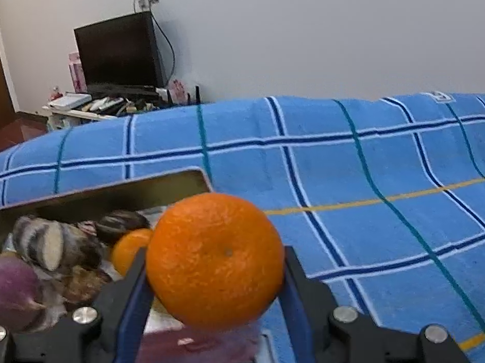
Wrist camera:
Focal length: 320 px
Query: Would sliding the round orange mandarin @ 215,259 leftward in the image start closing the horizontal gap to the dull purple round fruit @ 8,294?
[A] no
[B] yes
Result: B
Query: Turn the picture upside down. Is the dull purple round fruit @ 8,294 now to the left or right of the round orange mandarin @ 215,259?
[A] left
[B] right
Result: B
